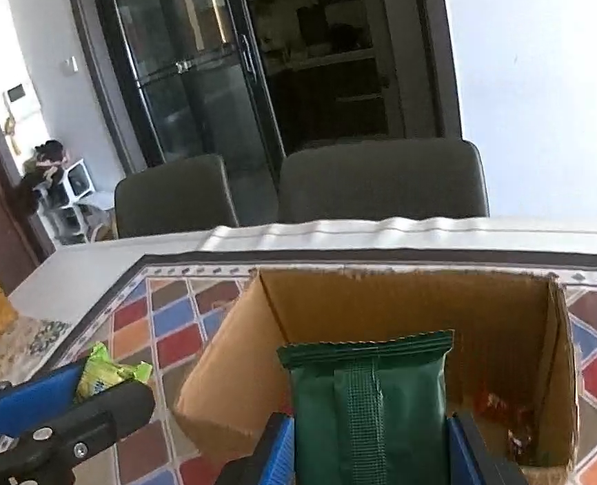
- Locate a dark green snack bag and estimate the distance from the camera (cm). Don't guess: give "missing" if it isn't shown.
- (x=375, y=475), 10 cm
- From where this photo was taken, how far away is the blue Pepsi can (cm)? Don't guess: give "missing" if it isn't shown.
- missing
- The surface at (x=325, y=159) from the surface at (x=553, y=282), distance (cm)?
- 55 cm
